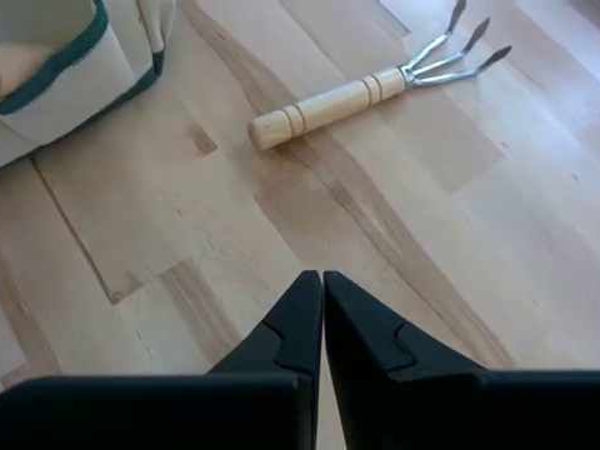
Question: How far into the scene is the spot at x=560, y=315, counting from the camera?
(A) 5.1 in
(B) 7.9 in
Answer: B

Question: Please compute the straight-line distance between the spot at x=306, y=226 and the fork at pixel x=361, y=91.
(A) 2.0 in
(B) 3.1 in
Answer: B

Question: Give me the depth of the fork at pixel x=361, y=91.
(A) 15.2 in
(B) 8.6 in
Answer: B

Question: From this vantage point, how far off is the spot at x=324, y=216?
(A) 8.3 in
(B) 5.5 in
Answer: A

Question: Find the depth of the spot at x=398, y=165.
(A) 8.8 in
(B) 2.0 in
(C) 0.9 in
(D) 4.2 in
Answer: A

